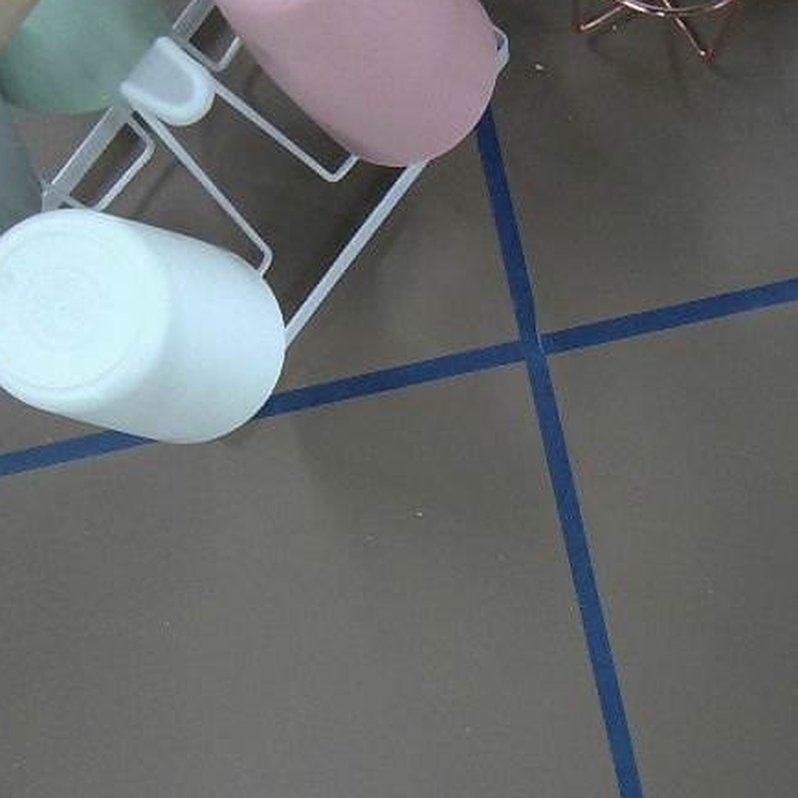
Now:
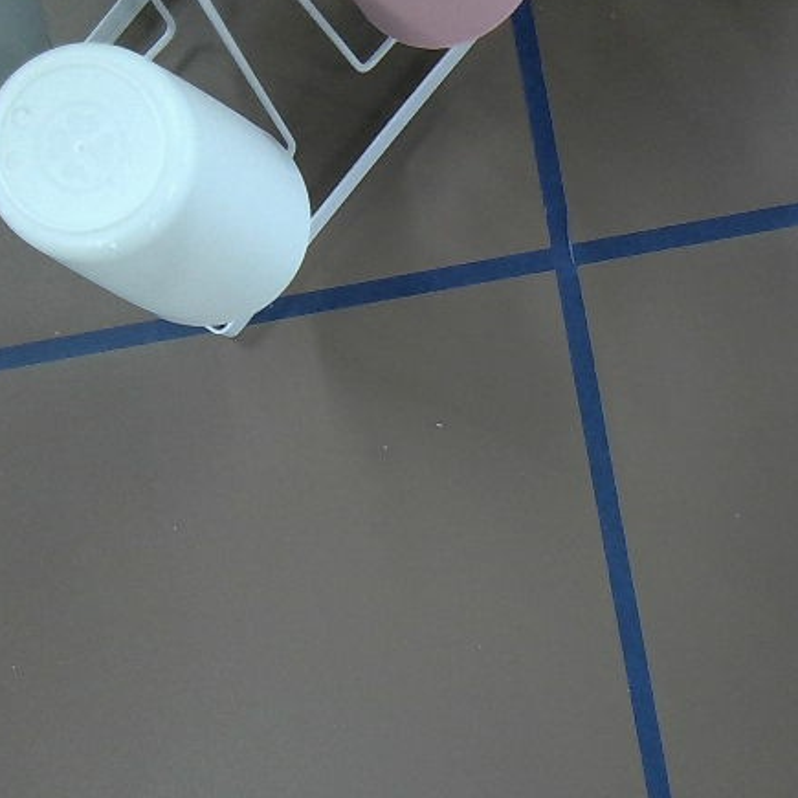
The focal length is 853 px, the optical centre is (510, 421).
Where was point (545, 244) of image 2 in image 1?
[515, 336]
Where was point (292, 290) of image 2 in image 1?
[275, 391]
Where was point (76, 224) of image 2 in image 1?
[60, 380]
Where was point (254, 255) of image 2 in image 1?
[230, 384]
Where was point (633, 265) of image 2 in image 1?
[600, 352]
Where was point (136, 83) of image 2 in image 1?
[113, 247]
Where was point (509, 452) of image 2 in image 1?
[488, 537]
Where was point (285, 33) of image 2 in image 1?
[259, 146]
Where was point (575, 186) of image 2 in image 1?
[540, 280]
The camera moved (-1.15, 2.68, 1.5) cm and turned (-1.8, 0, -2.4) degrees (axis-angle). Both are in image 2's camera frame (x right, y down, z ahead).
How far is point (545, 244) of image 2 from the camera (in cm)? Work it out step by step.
In image 1: (515, 336)
Lens distortion: small
With the camera's turn undone = (515, 336) rotated by (1.8, 0, 2.4) degrees = (519, 309)
Disparity in y = 309 - 244 = 65 px
Pixels from centre = 309 - 421 = -112 px
Depth = (focal length * move down - pixels from centre * move ahead) / disparity = (853 * 2.68 - (-112) * 1.5) / 65 = (2286.04 - (-168)) / 65 = 2454.04 / 65 = 37.8 cm
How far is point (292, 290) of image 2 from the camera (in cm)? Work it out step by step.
In image 1: (275, 391)
Lens distortion: small
With the camera's turn undone = (275, 391) rotated by (1.8, 0, 2.4) degrees = (277, 354)
Disparity in y = 354 - 290 = 64 px
Pixels from centre = 354 - 421 = -67 px
Depth = (focal length * move down - pixels from centre * move ahead) / disparity = (853 * 2.68 - (-67) * 1.5) / 64 = (2286.04 - (-100.5)) / 64 = 2386.54 / 64 = 37.3 cm
